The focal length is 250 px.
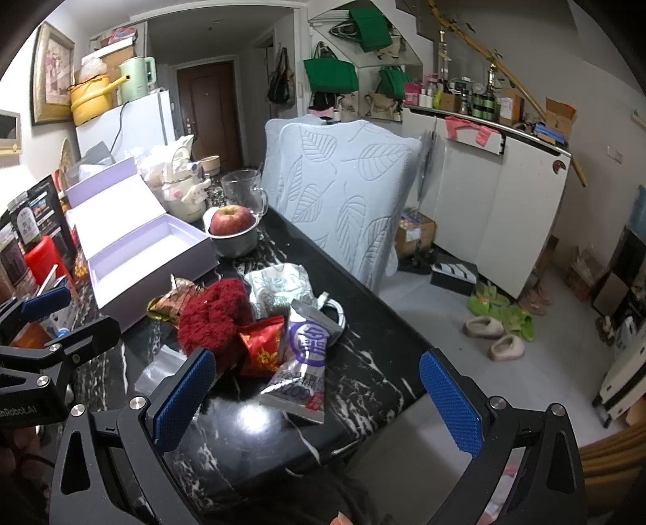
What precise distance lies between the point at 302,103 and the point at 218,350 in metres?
2.125

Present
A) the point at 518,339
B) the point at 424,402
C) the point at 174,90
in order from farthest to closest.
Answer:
the point at 174,90 → the point at 518,339 → the point at 424,402

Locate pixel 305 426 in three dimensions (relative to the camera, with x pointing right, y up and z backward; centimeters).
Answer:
(-1.2, -14.5, -20.8)

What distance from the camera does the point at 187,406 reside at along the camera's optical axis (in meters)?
0.077

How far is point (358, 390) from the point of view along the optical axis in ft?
0.777

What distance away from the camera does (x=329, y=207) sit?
57.3 cm

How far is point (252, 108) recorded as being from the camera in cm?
298.1

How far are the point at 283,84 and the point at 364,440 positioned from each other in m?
2.542

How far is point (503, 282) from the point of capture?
1.248m

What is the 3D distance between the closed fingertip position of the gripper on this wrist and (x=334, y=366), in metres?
0.148

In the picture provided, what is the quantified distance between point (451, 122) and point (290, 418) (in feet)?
5.006

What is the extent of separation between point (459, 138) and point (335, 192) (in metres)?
1.075

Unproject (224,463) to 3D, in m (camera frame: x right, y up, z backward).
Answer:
(-0.087, -0.177, -0.173)

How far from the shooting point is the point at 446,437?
719mm

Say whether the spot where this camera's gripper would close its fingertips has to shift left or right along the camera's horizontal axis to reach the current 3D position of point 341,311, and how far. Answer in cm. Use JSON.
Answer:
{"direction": "right", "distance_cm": 2.9}

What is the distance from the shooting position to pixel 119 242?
411mm

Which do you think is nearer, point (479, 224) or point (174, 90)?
point (479, 224)

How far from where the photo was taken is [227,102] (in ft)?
9.881

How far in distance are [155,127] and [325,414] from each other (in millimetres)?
1301

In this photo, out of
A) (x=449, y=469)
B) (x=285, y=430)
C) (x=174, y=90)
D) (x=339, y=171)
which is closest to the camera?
(x=285, y=430)

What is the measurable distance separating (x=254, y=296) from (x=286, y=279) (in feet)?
0.151

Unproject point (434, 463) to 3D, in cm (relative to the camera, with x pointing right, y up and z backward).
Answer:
(43.2, -69.2, -64.8)

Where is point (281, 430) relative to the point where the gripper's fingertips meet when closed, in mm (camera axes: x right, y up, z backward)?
(-36, -112, -75)

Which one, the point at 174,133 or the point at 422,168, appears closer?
the point at 174,133

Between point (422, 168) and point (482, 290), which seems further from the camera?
point (422, 168)

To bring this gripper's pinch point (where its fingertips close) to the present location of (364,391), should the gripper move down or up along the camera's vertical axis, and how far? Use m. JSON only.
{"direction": "down", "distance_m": 0.084}

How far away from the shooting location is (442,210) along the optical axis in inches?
58.19
